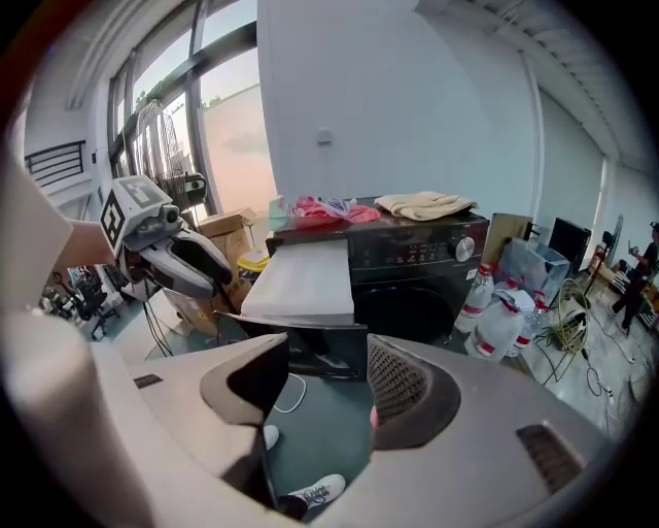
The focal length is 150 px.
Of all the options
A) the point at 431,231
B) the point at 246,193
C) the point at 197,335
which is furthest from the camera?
the point at 246,193

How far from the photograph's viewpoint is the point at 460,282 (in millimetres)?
387

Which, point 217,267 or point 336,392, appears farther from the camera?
point 336,392

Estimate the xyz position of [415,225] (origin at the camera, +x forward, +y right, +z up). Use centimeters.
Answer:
(32.3, 19.6, 8.1)

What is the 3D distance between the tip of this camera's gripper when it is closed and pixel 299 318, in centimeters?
12.3

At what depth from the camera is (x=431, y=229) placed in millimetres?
319

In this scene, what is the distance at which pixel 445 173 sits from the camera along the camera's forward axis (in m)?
0.851

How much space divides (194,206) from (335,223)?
25.99 inches

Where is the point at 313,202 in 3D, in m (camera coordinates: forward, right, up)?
(0.411, -0.042, 0.161)

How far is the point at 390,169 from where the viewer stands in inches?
35.40

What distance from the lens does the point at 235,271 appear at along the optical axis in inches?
47.98

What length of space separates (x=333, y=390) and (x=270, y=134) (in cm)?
162.6

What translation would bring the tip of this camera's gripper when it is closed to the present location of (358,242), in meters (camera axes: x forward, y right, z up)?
(0.239, 0.074, 0.094)

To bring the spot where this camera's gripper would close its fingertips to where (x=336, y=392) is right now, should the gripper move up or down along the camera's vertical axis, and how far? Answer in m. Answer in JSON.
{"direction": "down", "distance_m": 0.653}

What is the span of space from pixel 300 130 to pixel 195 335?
6.070ft

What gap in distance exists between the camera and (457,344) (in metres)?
0.828

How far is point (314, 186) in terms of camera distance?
1012 millimetres

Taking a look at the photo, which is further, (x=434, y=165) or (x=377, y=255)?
(x=434, y=165)

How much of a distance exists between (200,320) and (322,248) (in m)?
1.293

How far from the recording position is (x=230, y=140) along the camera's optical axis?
1.153 metres

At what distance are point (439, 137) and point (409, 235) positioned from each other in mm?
1022

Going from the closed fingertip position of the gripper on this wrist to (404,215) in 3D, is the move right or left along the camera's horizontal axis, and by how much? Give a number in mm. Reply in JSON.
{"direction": "right", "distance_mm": 197}

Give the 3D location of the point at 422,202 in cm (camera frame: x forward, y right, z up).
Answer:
(36.7, 25.1, 15.7)

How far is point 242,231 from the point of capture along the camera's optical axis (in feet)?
4.129

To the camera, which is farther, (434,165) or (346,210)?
(434,165)

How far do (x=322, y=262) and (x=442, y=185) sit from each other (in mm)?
1133

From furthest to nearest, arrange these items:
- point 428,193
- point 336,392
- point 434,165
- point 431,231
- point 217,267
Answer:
point 434,165 > point 336,392 > point 428,193 > point 431,231 > point 217,267
